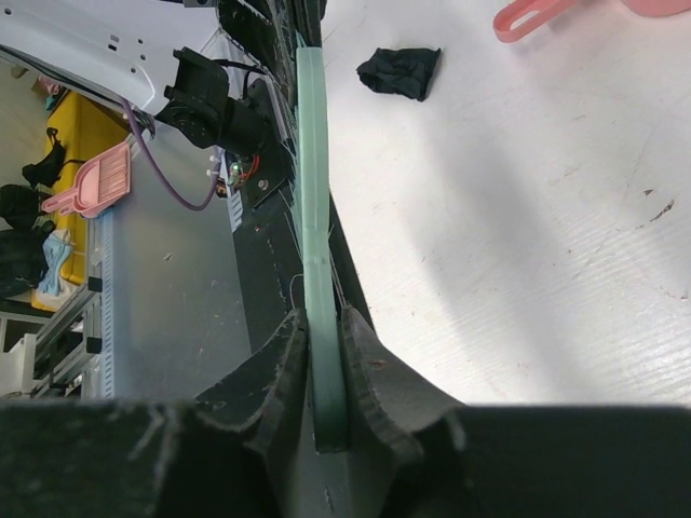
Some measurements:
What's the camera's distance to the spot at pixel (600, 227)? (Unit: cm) roughly 32.6 centimeters
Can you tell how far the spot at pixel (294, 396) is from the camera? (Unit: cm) roughly 9.0 centimeters
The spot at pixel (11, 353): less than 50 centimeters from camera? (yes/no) no
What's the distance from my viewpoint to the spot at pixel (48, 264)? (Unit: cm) roughly 231.4 centimeters
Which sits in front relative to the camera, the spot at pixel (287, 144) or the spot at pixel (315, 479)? the spot at pixel (315, 479)
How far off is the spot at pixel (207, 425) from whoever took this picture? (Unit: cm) roughly 4.0 centimeters
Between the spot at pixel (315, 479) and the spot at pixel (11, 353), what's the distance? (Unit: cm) roughly 78.9 centimeters
